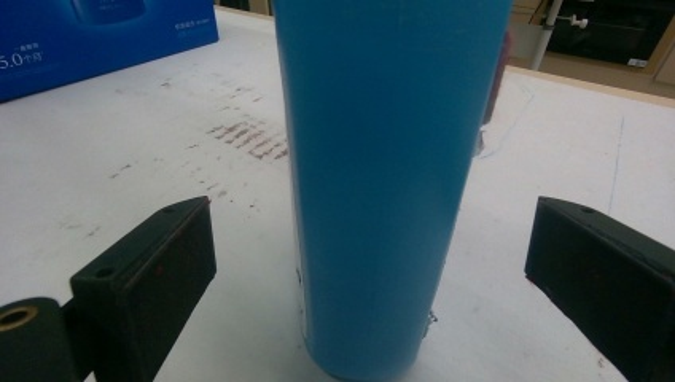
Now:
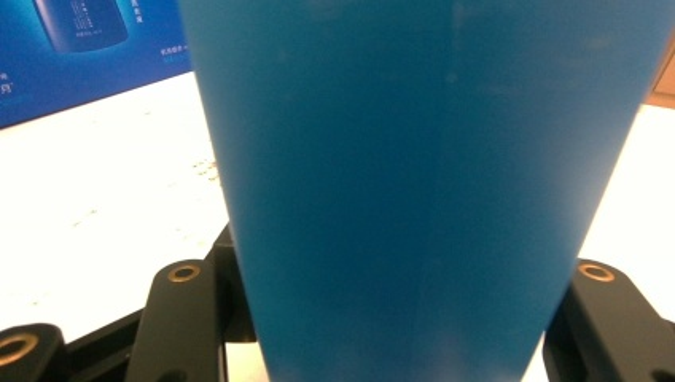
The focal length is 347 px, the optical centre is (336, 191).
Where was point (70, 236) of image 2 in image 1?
[109, 185]
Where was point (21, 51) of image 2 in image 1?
[51, 22]
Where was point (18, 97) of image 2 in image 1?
[48, 65]
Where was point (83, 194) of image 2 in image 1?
[116, 152]
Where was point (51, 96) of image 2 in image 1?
[77, 65]
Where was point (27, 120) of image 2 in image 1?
[56, 87]
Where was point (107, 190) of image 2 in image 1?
[136, 149]
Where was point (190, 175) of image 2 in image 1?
[208, 139]
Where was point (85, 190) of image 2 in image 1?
[117, 148]
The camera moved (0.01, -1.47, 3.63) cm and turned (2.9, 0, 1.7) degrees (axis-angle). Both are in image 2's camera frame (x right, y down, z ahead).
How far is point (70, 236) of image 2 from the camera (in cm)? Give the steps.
In image 1: (109, 185)
Lens distortion: small
Corrected for the turn = (109, 185) rotated by (-2.9, 0, -1.7) degrees = (109, 209)
Disparity in x = 109 - 70 = 39 px
Pixels from centre = 109 - 336 = -227 px
Depth = (focal length · move right - pixels from centre · move ahead) / disparity = (347 · 0.01 - (-227) · 3.63) / 39 = (3.47 - (-824.01)) / 39 = 827.48 / 39 = 21.2 cm
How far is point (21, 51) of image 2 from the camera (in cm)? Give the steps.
In image 1: (51, 22)
Lens distortion: small
Corrected for the turn = (51, 22) rotated by (-2.9, 0, -1.7) degrees = (53, 51)
Disparity in x = 53 - 21 = 32 px
Pixels from centre = 53 - 336 = -283 px
Depth = (focal length · move right - pixels from centre · move ahead) / disparity = (347 · 0.01 - (-283) · 3.63) / 32 = (3.47 - (-1027.29)) / 32 = 1030.76 / 32 = 32.2 cm
